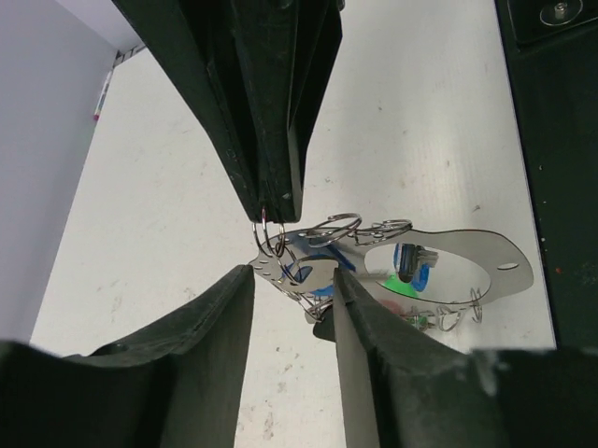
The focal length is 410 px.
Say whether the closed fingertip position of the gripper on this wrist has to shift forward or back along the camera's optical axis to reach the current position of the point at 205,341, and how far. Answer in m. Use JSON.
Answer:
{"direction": "back", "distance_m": 0.067}

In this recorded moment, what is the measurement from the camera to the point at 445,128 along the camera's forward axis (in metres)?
0.361

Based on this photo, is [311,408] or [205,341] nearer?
[205,341]

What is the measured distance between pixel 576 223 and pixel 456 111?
0.143 meters

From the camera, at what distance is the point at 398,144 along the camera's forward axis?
383 mm

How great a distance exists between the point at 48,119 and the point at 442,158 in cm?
73.3

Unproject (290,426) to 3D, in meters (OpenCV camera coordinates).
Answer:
(-0.007, 0.171, 0.338)

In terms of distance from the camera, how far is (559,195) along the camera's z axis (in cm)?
28.6

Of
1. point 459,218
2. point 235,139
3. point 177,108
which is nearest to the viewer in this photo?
point 235,139

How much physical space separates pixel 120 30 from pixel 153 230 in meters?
0.552

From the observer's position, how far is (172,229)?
0.531m

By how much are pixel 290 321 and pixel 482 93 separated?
0.880 ft

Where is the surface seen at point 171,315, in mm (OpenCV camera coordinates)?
(-30, 22, 96)

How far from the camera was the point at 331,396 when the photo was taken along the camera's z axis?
0.328m

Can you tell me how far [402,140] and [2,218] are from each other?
65.5cm

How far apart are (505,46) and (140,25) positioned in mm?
352

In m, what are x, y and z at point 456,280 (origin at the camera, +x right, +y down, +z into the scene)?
(0.121, 0.043, 0.307)

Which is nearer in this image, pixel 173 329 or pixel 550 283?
pixel 173 329

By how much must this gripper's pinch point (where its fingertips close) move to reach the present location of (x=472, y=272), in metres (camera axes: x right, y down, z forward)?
(0.134, 0.018, 0.153)

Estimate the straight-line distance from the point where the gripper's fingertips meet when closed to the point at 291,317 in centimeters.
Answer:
23.9

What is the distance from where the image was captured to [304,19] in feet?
0.372

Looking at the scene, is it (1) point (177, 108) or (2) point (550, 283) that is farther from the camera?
(1) point (177, 108)

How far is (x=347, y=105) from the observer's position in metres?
0.439

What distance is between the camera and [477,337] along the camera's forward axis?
283mm

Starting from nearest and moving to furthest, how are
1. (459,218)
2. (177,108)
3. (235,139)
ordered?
1. (235,139)
2. (459,218)
3. (177,108)

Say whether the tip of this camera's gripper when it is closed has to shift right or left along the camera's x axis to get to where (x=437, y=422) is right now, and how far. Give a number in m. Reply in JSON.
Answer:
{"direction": "right", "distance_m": 0.016}

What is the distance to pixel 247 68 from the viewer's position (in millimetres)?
112
